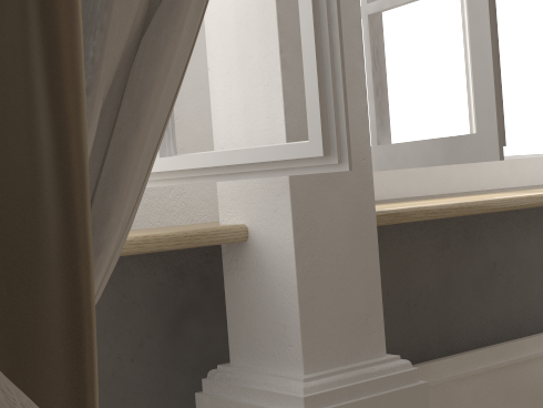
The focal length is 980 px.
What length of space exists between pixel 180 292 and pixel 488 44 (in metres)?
0.75

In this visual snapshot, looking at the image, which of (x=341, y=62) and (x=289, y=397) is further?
(x=289, y=397)

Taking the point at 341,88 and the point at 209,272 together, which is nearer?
the point at 341,88

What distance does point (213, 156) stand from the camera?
157 cm

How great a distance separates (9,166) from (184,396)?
116 centimetres

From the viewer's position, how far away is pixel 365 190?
1.76m

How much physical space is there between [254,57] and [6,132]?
34.7 inches

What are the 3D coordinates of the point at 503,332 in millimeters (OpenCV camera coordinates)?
(602, 333, 2590)

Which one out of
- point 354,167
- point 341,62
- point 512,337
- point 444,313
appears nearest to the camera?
point 341,62

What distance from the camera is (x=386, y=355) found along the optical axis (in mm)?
1780

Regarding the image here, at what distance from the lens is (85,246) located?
85cm

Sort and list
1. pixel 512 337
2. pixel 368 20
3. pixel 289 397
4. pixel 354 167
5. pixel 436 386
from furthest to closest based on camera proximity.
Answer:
pixel 512 337
pixel 436 386
pixel 368 20
pixel 354 167
pixel 289 397

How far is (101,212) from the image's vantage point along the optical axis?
3.27 feet

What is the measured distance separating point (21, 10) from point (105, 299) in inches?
41.3

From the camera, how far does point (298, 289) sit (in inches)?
64.9

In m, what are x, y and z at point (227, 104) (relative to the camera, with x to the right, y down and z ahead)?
(-0.08, -0.18, 1.76)

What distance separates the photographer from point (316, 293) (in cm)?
168

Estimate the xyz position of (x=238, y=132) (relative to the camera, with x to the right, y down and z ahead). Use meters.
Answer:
(-0.06, -0.13, 1.74)

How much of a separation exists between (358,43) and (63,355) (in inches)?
41.9

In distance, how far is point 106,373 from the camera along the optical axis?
1.82 metres

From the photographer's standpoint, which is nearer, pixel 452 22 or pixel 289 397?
pixel 289 397

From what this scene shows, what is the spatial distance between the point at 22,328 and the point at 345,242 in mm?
942

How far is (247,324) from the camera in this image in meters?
1.76
